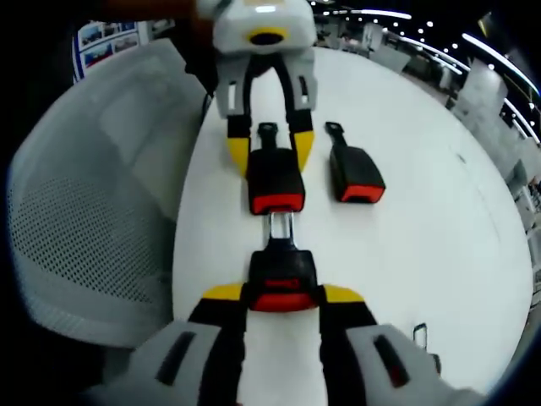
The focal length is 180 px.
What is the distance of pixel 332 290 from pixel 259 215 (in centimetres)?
9.6

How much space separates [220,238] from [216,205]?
38 mm

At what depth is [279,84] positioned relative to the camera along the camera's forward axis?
373 mm

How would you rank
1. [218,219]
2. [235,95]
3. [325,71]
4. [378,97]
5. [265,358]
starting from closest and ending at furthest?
[265,358] → [235,95] → [218,219] → [378,97] → [325,71]

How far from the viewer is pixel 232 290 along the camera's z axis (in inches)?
3.63

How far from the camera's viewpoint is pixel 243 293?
0.091 m

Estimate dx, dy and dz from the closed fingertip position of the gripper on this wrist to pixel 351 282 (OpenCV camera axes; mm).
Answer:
(61, 4, 9)

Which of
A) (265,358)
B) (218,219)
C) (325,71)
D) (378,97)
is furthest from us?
(325,71)

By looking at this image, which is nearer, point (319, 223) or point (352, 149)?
point (319, 223)

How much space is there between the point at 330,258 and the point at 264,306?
72 millimetres

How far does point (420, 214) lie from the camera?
0.173 meters

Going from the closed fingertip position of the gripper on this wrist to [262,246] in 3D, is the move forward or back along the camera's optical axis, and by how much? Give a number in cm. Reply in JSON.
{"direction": "forward", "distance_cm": 2.7}

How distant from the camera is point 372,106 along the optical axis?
331mm

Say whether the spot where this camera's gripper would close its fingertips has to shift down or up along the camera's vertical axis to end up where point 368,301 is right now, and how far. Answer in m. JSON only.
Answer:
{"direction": "down", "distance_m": 0.020}

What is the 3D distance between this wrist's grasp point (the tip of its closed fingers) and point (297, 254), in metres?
0.030

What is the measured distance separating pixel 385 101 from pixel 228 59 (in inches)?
18.67

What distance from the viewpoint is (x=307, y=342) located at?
0.108 m

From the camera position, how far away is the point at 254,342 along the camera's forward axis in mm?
108

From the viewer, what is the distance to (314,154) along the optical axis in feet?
0.718

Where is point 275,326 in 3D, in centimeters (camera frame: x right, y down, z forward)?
(0.0, 9.2, 11.6)

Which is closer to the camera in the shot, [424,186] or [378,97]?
[424,186]

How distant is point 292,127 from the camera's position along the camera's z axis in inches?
6.24

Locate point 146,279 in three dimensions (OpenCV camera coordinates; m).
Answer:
(-0.121, 0.068, 0.125)

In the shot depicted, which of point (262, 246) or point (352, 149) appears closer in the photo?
point (262, 246)

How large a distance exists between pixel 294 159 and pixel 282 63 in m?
0.098

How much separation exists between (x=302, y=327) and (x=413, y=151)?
33.0 cm

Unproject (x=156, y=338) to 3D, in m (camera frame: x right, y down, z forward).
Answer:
(-0.046, 0.051, 0.043)
